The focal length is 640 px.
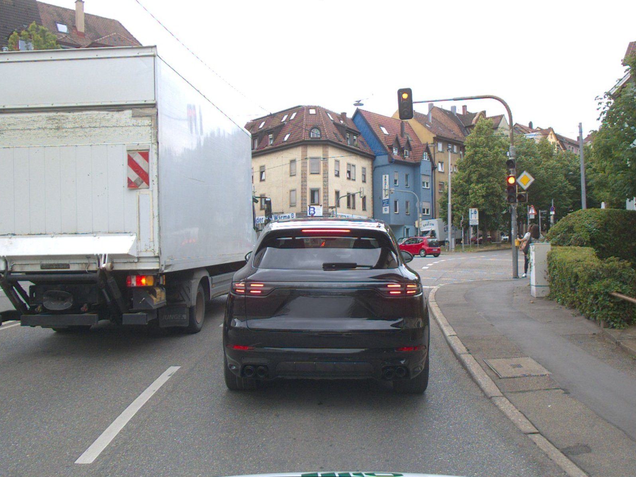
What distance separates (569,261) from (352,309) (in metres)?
6.17

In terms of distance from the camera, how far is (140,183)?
7205 mm

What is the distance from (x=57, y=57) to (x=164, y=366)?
3.58 metres

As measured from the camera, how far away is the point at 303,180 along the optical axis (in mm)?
68992

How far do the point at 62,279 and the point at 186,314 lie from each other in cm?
207

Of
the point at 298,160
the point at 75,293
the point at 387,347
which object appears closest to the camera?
the point at 387,347

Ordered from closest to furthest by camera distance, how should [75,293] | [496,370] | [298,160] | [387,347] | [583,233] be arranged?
[387,347], [496,370], [75,293], [583,233], [298,160]

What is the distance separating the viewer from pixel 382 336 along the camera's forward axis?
17.8 ft

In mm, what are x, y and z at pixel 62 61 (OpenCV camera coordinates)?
(-2922, -1935, 7334)

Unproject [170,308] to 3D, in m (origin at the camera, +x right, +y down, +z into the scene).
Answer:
(-2.04, 0.92, 8.90)

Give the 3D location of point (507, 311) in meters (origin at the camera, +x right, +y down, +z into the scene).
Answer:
(3.30, 1.21, 11.19)

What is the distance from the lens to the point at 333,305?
217 inches

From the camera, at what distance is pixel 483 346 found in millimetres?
8124

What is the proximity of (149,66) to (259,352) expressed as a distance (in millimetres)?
3546

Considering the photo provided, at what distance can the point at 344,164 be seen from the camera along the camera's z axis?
239 feet

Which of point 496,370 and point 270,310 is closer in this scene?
point 270,310

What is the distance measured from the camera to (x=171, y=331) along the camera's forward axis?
9284 millimetres

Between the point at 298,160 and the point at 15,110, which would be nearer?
the point at 15,110

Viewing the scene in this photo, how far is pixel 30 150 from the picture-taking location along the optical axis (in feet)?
23.8

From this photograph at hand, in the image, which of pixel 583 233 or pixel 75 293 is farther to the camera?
pixel 583 233

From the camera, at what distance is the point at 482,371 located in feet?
23.1

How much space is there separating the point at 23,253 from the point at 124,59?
2370 millimetres

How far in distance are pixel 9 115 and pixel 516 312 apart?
8.15m
